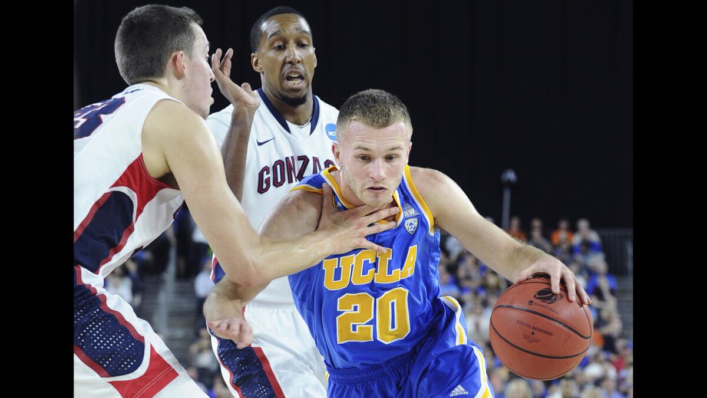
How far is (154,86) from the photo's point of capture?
3.29 m

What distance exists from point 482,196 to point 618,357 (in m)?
3.80

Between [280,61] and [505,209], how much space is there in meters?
8.79

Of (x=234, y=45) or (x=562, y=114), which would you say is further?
(x=562, y=114)

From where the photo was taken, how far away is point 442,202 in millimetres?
3578

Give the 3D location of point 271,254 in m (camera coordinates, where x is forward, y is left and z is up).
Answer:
(3.05, 0.33, -0.22)

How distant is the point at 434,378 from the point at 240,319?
0.96m

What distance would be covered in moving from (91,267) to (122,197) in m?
0.30

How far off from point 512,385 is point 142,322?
6722mm

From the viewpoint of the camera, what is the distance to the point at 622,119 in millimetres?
13477

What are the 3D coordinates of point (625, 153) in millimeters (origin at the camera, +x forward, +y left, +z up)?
(13516, -4820, 804)

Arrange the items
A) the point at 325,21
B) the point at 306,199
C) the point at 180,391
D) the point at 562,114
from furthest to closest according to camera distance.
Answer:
1. the point at 562,114
2. the point at 325,21
3. the point at 306,199
4. the point at 180,391

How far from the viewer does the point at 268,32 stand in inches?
180

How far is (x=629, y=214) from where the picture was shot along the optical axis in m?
13.4

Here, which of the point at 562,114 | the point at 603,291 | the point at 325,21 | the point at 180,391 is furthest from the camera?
the point at 562,114

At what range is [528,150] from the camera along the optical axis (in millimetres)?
13117

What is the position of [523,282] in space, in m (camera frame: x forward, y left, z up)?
(3.28, -0.73, -0.36)

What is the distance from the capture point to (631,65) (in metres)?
13.5

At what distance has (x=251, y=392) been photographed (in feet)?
13.3

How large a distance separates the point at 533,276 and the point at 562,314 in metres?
0.20

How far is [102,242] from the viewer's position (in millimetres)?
3025

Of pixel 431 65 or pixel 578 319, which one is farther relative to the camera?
pixel 431 65

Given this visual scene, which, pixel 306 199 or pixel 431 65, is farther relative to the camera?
pixel 431 65
